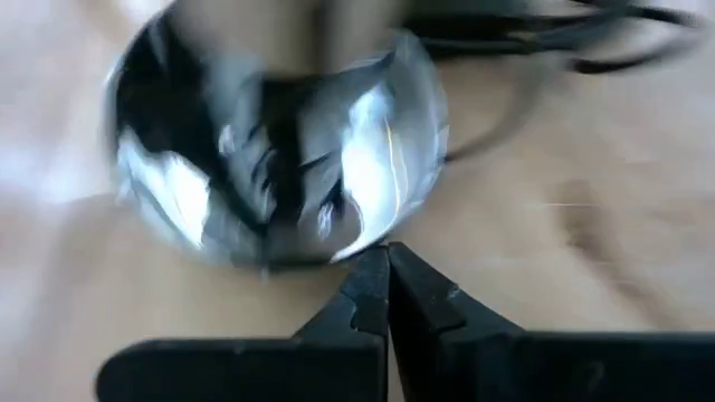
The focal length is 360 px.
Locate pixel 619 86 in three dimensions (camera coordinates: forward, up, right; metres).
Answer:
(0.178, 0.058, 0.131)

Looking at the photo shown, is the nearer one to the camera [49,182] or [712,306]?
[712,306]

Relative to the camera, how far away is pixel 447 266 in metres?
0.13

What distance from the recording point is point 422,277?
79 millimetres

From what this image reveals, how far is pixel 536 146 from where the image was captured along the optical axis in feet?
0.54

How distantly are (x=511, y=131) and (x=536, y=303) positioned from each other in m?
0.09

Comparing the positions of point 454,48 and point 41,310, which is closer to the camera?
point 41,310

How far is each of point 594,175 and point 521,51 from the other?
87 mm

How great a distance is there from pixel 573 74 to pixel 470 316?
17.9 centimetres

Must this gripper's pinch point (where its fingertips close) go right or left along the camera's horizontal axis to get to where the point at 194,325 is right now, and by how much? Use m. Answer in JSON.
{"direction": "left", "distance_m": 0.069}

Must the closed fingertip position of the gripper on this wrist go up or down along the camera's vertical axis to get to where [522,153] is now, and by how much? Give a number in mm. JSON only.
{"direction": "up", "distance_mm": 40}

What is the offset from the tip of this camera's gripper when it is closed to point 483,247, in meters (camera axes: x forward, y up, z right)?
(0.026, 0.002, 0.037)

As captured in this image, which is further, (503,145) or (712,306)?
(503,145)

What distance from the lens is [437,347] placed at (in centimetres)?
6.3

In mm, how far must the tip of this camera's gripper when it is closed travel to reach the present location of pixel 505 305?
44

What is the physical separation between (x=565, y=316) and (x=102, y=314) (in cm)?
16.7

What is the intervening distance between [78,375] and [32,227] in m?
0.07

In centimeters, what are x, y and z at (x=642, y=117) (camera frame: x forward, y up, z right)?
(16.6, 3.9, 13.2)

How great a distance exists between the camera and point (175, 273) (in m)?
0.14

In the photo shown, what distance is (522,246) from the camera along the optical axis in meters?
0.13

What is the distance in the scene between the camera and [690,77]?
171 millimetres

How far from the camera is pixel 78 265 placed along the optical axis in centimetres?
14.8

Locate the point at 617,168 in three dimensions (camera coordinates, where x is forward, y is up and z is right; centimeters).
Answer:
(15.2, 1.4, 11.0)

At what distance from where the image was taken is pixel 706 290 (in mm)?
112
